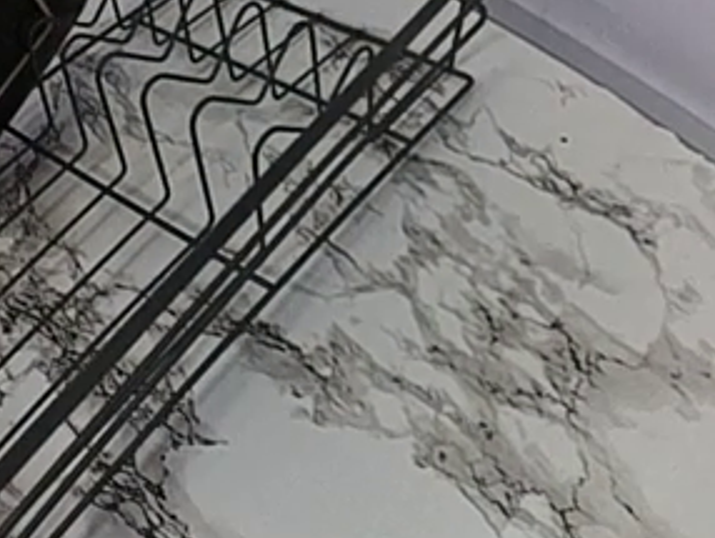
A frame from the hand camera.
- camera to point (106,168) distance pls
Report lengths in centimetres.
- 44.4 centimetres.
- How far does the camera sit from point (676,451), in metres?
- 0.336 metres.
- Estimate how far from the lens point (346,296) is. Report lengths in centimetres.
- 39.0 centimetres.
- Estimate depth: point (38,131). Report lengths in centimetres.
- 46.4 centimetres.
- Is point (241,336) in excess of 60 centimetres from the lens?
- No.
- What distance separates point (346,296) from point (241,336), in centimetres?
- 5.1 centimetres.
